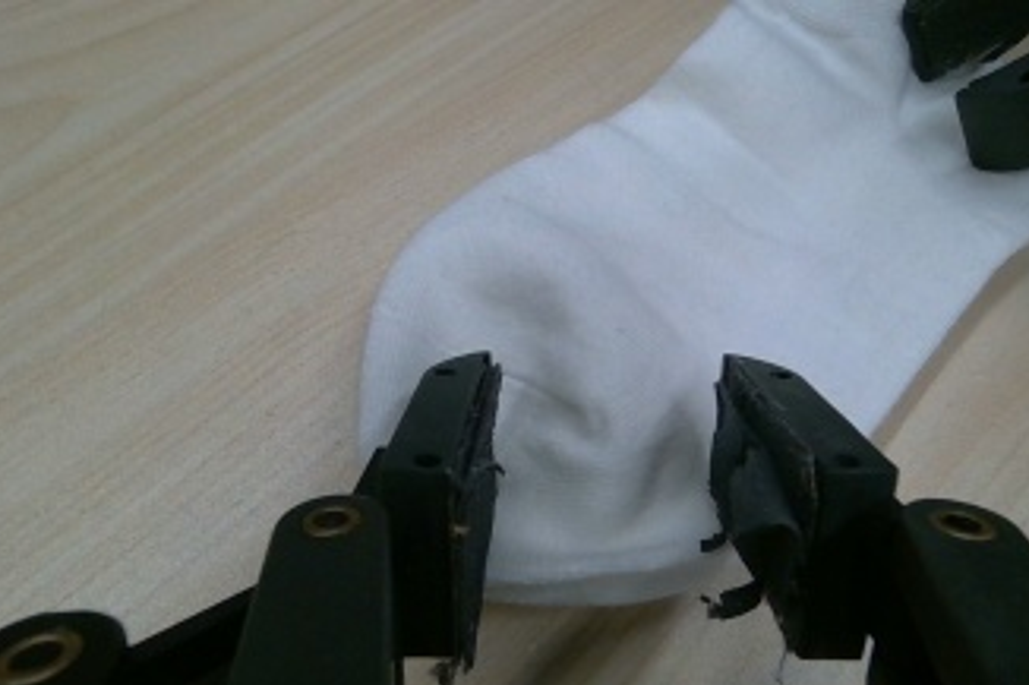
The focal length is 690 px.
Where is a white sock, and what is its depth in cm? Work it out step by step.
Location: (768, 222)
Opposite edges: (605, 123), (876, 423)
Size in the image = sqrt((876 - 605)**2 + (423 - 123)**2) = 404 px
True size ~ 8.1 cm
Distance = focal length * true size / size in the image = 690 * 8.1 / 404 = 13.8 cm
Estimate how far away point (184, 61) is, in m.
0.154
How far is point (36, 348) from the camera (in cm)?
11.8
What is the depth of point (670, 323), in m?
0.116
